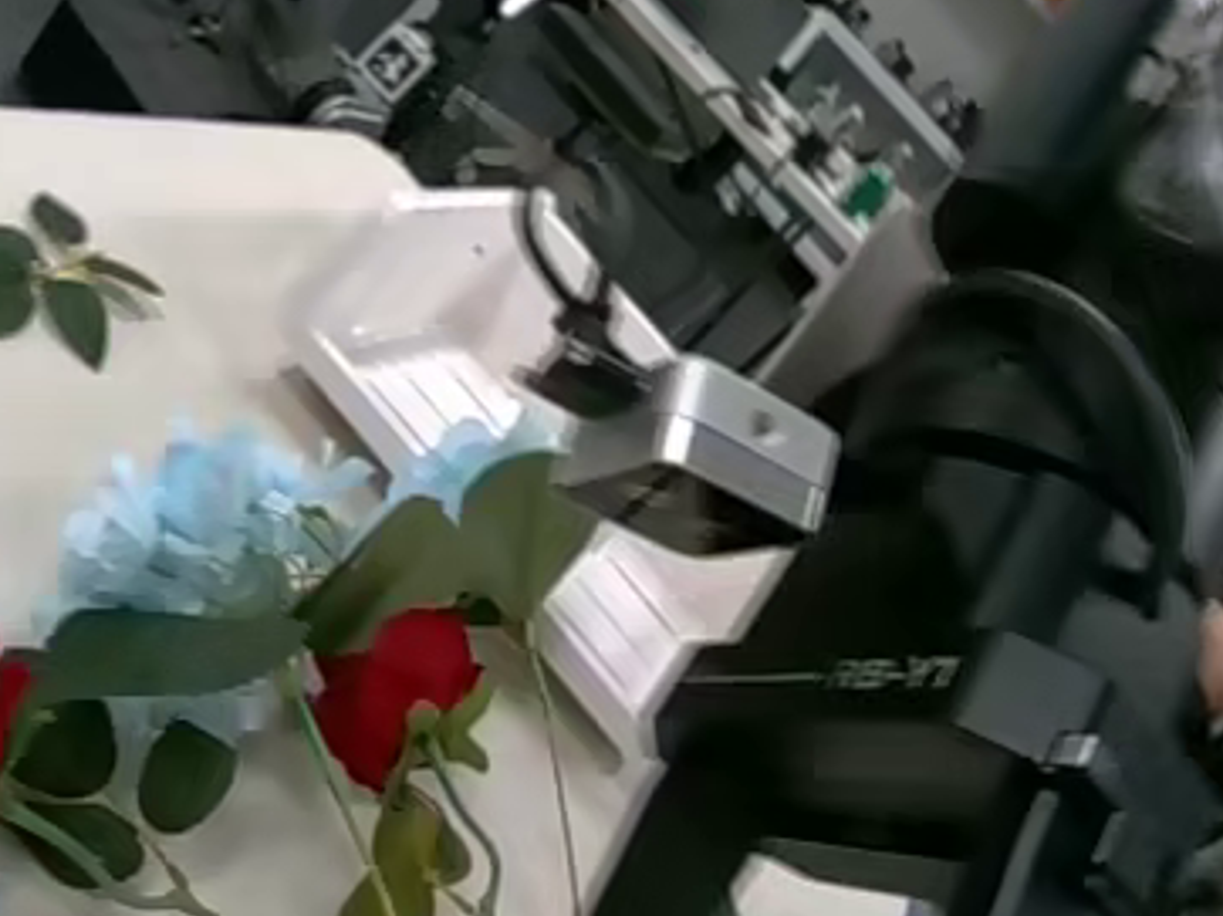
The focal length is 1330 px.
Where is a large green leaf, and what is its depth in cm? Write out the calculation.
Location: (184, 775)
Opposite edges: (159, 830), (207, 734)
Span in the image = sqrt((207 - 159)**2 + (830 - 734)**2) = 107 px
Actual span ~ 3.9 cm
Depth = focal length * actual span / span in the image = 1330 * 3.9 / 107 = 48.5 cm
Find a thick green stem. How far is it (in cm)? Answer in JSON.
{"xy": [494, 866], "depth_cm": 61.1}
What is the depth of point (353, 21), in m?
2.27
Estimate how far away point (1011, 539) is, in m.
0.27
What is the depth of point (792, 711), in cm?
27.9
